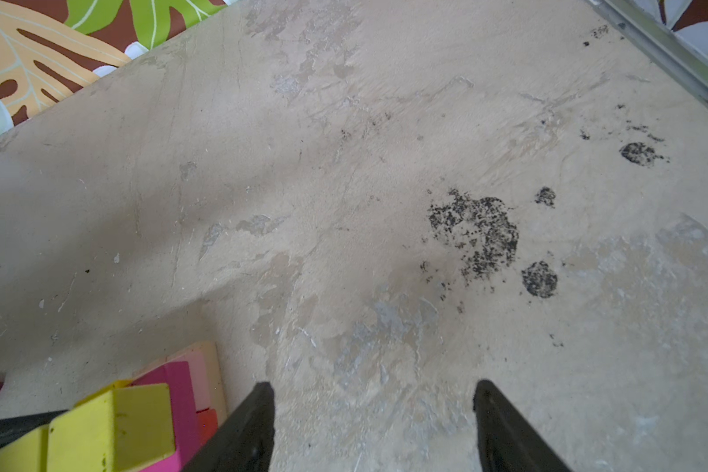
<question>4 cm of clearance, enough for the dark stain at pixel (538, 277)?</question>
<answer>yes</answer>
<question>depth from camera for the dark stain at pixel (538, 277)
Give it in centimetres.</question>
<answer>Somewhere near 16.9 cm.</answer>
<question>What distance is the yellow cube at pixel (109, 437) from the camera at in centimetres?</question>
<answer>11.4 cm or so.</answer>
